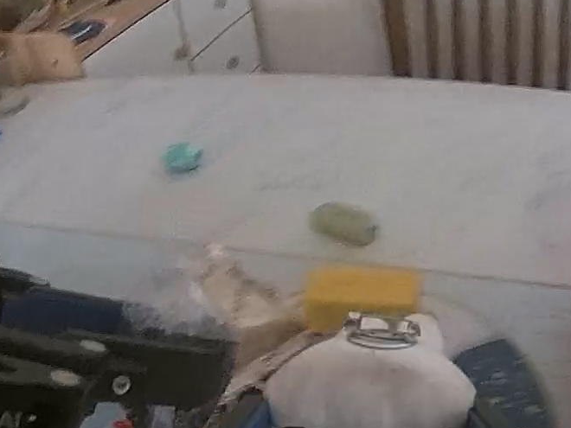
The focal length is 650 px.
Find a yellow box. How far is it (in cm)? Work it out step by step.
Location: (337, 290)
Edge pixels: (304, 300), (420, 300)
Size in the image = 420 - 304 = 116 px
True size ≈ 7.1 cm
Depth = focal length · true size / size in the image = 650 · 7.1 / 116 = 39.8 cm
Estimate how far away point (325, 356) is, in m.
0.145
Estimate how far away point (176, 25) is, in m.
1.076
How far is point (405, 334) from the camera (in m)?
0.151
